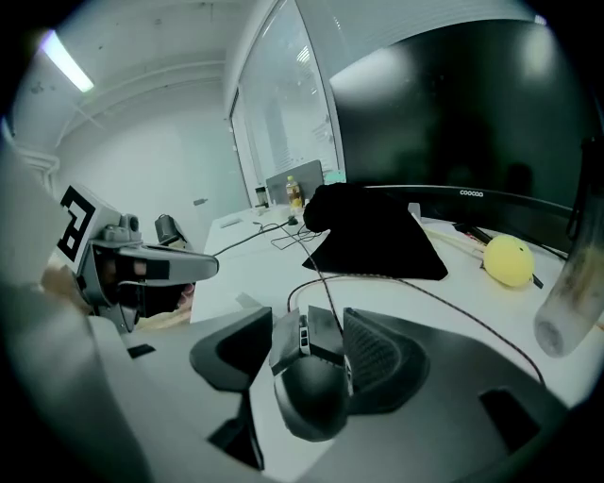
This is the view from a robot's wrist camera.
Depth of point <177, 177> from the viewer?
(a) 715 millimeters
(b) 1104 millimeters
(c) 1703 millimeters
(c) 1703 millimeters
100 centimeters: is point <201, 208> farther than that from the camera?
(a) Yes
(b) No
(a) Yes
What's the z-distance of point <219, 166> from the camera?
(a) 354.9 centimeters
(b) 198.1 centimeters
(b) 198.1 centimeters
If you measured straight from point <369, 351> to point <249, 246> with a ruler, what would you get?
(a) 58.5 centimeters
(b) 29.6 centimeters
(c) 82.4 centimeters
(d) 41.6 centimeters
(d) 41.6 centimeters
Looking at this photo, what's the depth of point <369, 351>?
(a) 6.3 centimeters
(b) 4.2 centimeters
(a) 6.3 centimeters
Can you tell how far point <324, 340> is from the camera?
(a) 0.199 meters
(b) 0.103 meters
(b) 0.103 meters
